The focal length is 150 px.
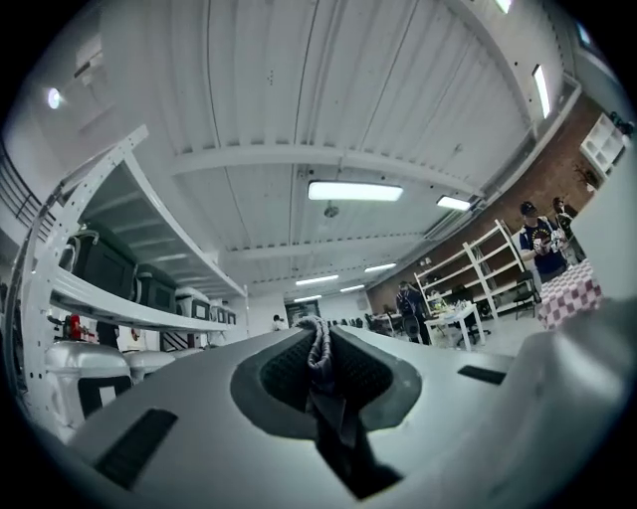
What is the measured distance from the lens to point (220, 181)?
141.0 centimetres

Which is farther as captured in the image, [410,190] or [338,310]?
[338,310]

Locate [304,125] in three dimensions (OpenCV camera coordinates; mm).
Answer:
(-158, -1183, 1154)

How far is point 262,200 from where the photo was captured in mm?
1842

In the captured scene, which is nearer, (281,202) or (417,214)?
(281,202)

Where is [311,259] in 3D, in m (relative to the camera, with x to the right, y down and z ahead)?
(-0.244, 0.195, 3.659)

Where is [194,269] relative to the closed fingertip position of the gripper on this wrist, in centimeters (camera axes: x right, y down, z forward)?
(-96.9, 8.3, 83.1)

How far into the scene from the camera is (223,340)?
149.1 centimetres

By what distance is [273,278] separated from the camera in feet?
14.20

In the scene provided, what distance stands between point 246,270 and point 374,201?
320.7 cm

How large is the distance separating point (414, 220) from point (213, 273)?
12.535 feet

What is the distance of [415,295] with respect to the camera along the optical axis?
2.68 m

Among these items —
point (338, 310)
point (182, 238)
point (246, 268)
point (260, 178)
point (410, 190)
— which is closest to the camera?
point (182, 238)

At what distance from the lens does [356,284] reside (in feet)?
16.24

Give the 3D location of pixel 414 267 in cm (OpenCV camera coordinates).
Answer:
(327.2, 55.8, 474.9)

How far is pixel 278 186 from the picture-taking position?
67.58 inches

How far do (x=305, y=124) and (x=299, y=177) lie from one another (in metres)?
0.61

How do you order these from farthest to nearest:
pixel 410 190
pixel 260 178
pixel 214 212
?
1. pixel 410 190
2. pixel 214 212
3. pixel 260 178

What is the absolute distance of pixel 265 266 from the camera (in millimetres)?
3518

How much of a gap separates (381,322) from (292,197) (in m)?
5.94

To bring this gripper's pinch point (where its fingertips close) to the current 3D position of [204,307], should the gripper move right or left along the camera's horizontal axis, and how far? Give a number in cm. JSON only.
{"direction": "left", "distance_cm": 87.2}

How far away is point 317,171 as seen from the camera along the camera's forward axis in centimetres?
164.1

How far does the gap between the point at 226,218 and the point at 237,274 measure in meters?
2.05

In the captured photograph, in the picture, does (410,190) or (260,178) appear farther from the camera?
(410,190)

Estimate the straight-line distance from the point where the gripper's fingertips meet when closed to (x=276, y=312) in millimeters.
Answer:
5246

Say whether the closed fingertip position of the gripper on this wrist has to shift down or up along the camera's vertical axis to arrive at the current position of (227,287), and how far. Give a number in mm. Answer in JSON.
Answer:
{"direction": "down", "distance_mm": 318}

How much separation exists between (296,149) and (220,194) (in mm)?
1060
